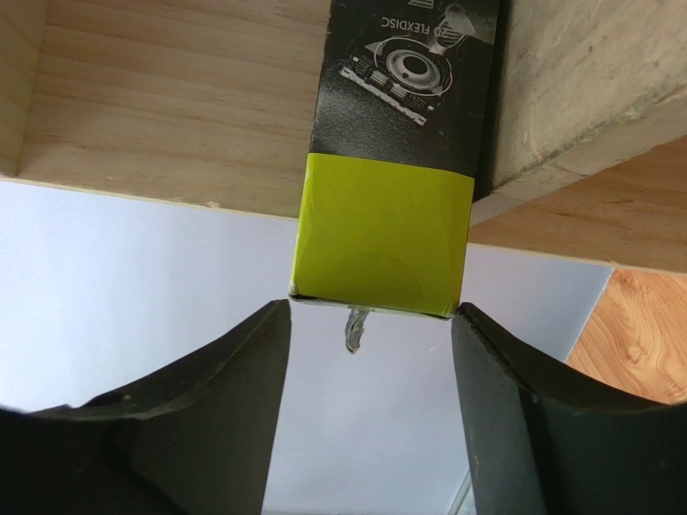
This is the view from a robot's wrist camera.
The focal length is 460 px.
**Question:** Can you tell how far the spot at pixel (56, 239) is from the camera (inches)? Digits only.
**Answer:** 18.1

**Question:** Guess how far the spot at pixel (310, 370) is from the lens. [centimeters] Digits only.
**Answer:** 54.7

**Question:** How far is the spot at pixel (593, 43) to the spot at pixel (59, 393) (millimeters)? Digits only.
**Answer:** 656

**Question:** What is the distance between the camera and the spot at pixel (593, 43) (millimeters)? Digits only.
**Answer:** 94

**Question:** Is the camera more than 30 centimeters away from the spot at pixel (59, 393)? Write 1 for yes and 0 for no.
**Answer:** 1

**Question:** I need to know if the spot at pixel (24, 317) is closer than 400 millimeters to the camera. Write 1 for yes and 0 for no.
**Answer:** 0

